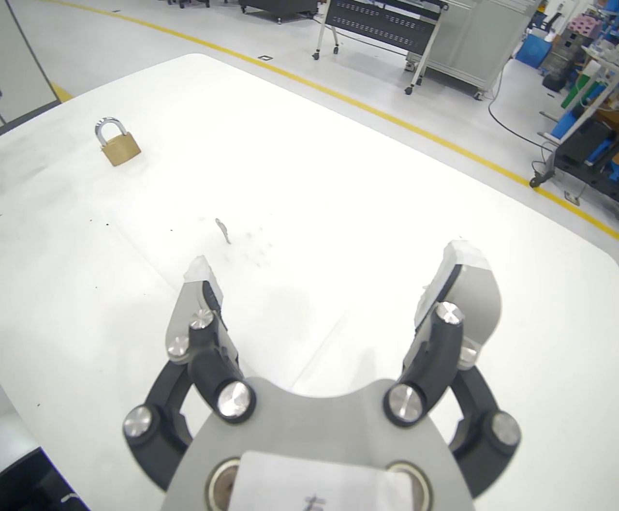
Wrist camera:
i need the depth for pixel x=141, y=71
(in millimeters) That's 469 millimeters.
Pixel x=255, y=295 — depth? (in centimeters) Roughly 24.8 centimeters from the viewpoint.
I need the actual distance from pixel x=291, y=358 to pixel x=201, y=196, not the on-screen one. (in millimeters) The distance is about 238 millimeters.
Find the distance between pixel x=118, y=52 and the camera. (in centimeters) Roughly 197.9 centimeters from the viewpoint.
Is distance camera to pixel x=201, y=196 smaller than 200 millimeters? no
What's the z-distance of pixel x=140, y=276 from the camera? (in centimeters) Depth: 24.6 centimeters.
